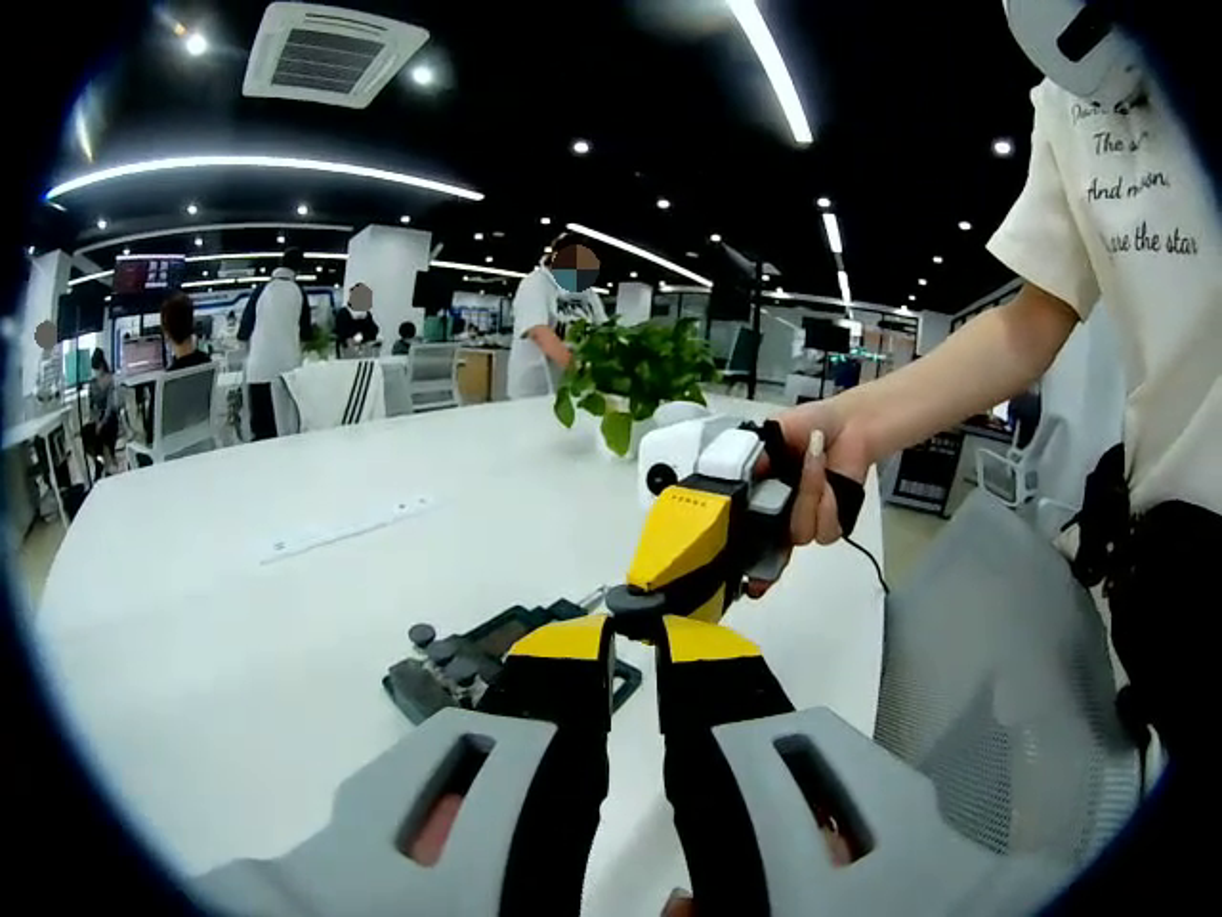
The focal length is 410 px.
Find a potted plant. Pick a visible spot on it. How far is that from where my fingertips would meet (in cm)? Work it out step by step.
Where the fingertips would meet: pixel (636, 634), depth ≈ 11.6 cm
Potted plant: pixel (625, 371), depth ≈ 77.6 cm
Forward = object depth - fingertip depth = 77.6 - 11.6 = 66.0 cm
Right of the fingertips ≈ -0.2 cm
Down from the fingertips ≈ -20.1 cm
Distance = sqrt(forward^2 + right^2 + down^2) = sqrt(66.0^2 + (-0.2)^2 + (-20.1)^2) = 69.0 cm
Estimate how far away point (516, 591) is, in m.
0.377
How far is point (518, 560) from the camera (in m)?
0.435
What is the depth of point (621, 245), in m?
4.788
